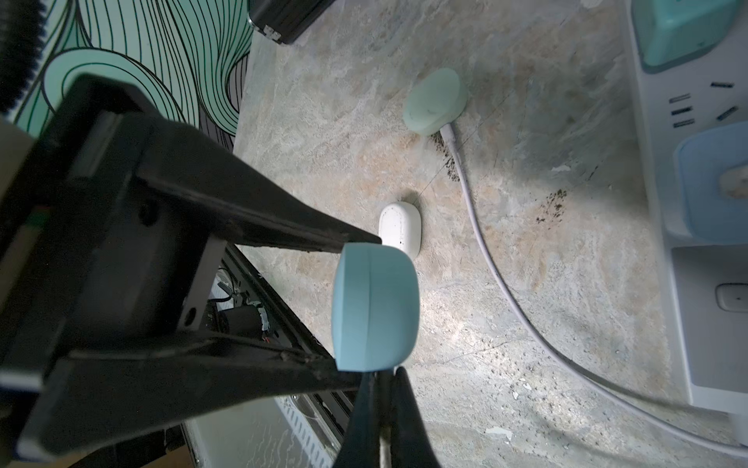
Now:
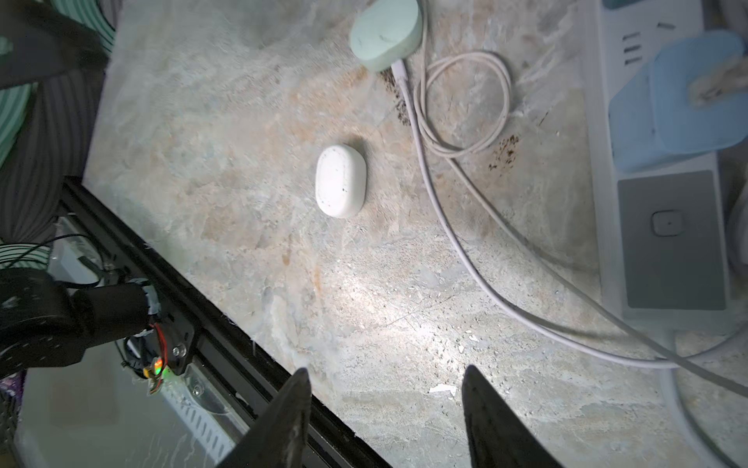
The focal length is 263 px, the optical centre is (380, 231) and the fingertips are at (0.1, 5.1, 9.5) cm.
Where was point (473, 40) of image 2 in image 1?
[515, 100]
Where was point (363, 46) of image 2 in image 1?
[413, 119]
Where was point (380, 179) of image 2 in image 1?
[433, 229]
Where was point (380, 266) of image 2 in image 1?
[436, 308]
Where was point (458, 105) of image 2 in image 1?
[503, 161]
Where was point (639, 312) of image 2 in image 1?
[707, 391]
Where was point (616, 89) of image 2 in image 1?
[664, 153]
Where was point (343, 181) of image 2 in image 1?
[400, 235]
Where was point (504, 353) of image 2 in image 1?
[560, 407]
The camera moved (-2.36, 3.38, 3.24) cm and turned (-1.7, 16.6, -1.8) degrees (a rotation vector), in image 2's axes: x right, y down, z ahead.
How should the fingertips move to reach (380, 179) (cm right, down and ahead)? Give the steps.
In image 1: (433, 229)
Lens distortion: small, but non-square pixels can throw off triangulation
Depth by eye ≈ 23.5 cm
Right of the camera ≈ 0.0 cm
Down from the camera ≈ -4.3 cm
From the fingertips = (right, down, depth) − fingertips = (0.0, -4.3, 23.5) − (0.1, 5.1, 9.5) = (-0.1, -9.4, 14.0) cm
Between the fingers? no
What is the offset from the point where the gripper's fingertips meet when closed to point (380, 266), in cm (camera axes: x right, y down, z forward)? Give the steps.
In image 1: (436, 308)
Lens distortion: small, but non-square pixels can throw off triangulation
Depth by eye ≈ 23.4 cm
Right of the camera ≈ 0.0 cm
Down from the camera ≈ 2.9 cm
From the fingertips = (right, down, depth) − fingertips = (0.0, 2.9, 23.4) − (0.1, 5.1, 9.5) = (-0.1, -2.2, 13.9) cm
Between the fingers? no
